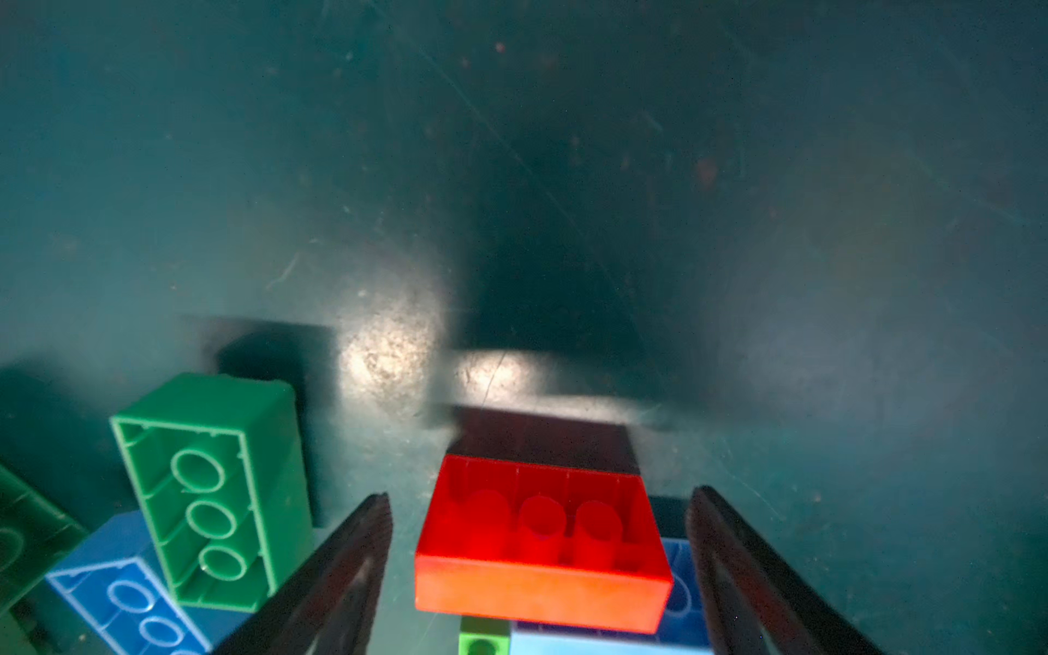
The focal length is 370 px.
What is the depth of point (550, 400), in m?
0.110
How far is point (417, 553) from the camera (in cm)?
9.0
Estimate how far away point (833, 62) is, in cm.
8.0
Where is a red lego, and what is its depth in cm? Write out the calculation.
Location: (541, 544)
Opposite edges: (422, 531), (665, 556)
Apparent span = sqrt((665 - 422)^2 + (556 - 531)^2) = 244 px
Actual span: about 6.3 cm
Depth = focal length * actual span / apparent span = 370 * 6.3 / 244 = 9.6 cm
